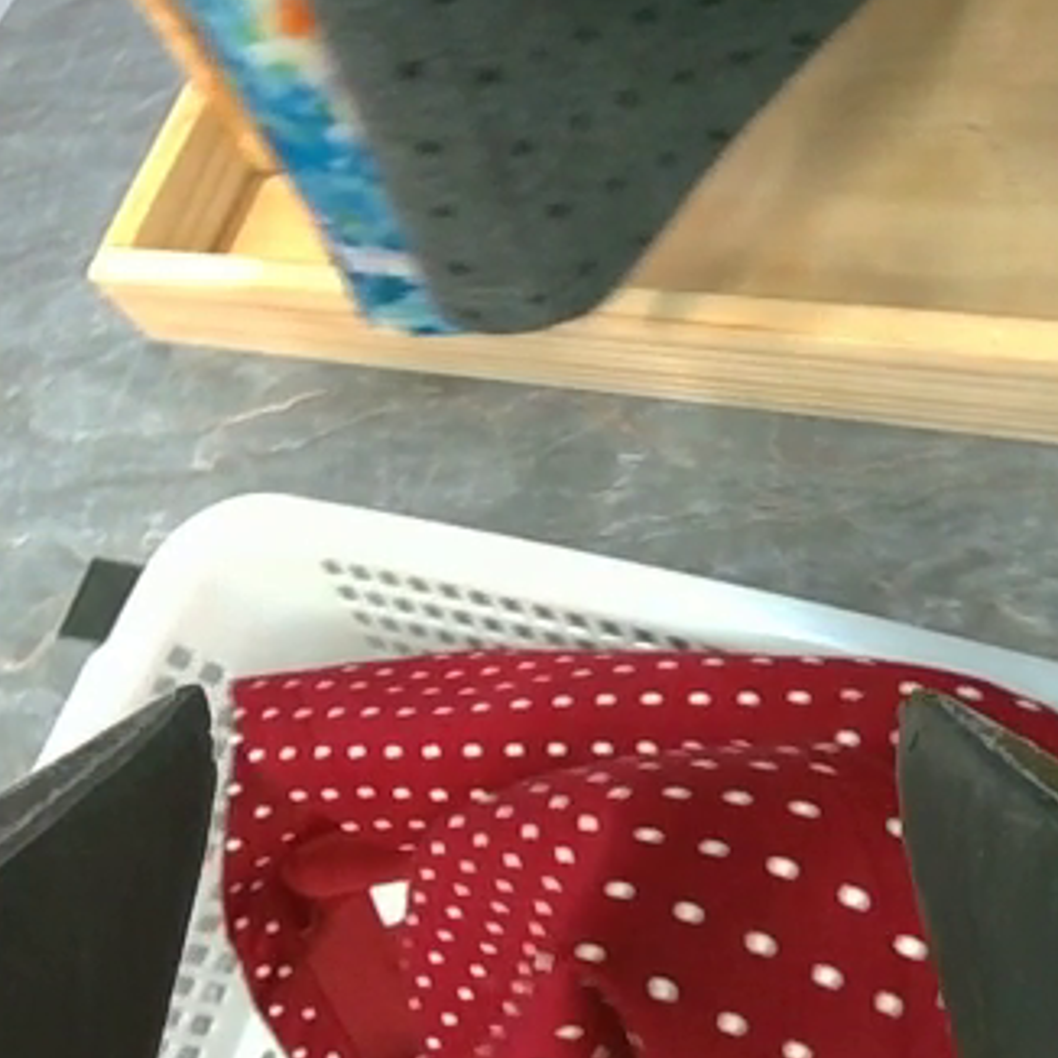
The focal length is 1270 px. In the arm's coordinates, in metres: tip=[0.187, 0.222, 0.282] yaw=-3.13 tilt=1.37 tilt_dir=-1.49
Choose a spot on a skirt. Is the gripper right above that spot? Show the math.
Skirt: pixel (702, 1001)
Where the gripper would land: (747, 921)
Error right in the image ≈ -0.010 m
Error up in the image ≈ -0.014 m
Image right, in the arm's axes = (cos(yaw), sin(yaw)) = (cos(-3.13), sin(-3.13)) = (-1.000, -0.012)
Image up, in the arm's axes = (-sin(yaw), cos(yaw)) = (0.012, -1.000)
Move = error right * image right + error up * image up = -0.010 * (-1.000, -0.012) + (-0.014) * (0.012, -1.000) = (0.010, 0.014) m
Target = tip + move = (0.187, 0.222) + (0.010, 0.014) = (0.197, 0.236) m
Length of the move = sqrt(0.010^2 + 0.014^2) = 0.017 m
Lined up (within 0.02 m)? 0.017 < 0.02, so yes
